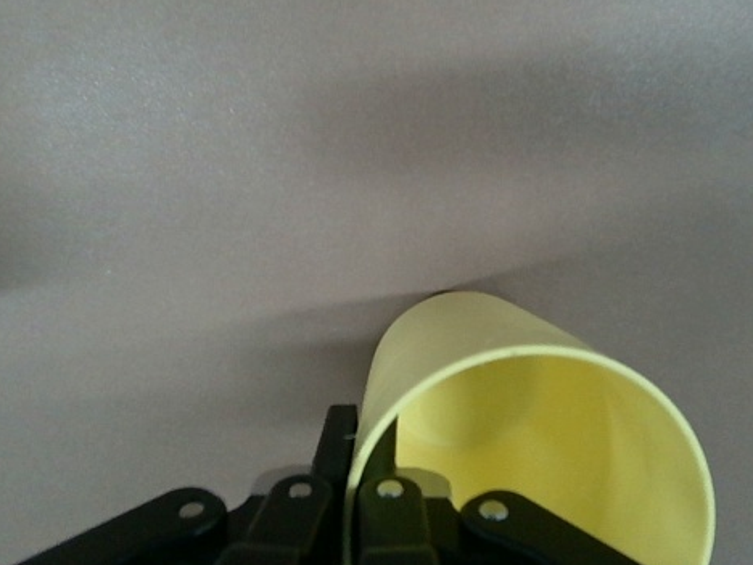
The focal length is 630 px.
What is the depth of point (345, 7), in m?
0.176
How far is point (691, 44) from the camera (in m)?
0.184
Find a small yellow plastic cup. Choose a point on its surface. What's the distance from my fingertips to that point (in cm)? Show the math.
Where the fingertips would meet: at (360, 468), depth ≈ 16.4 cm
Small yellow plastic cup: at (499, 401), depth ≈ 20.1 cm
Forward = object depth − fingertip depth = 20.1 − 16.4 = 3.7 cm
Right of the fingertips ≈ 4.3 cm
Down from the fingertips ≈ -0.8 cm
Distance = √(forward² + right² + down²) = √(3.7² + 4.3² + (-0.8)²) = 5.7 cm
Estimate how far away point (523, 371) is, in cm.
19.8
